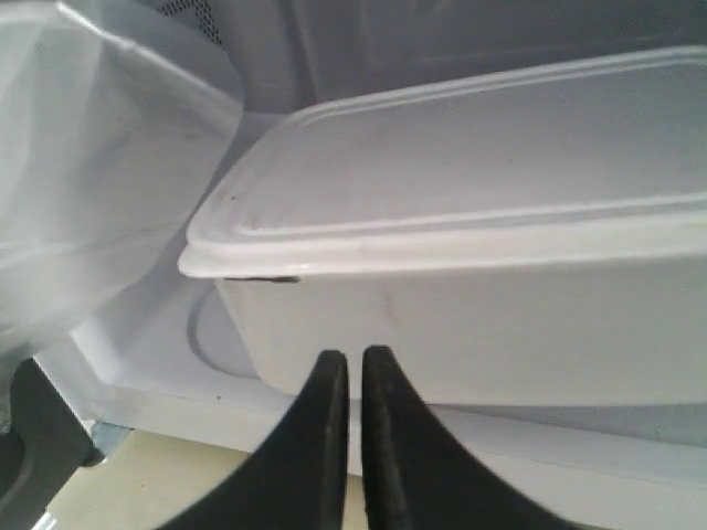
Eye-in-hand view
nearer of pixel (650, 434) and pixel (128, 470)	pixel (650, 434)
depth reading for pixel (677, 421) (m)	0.165
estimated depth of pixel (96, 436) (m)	0.238
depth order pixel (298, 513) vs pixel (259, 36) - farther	pixel (259, 36)
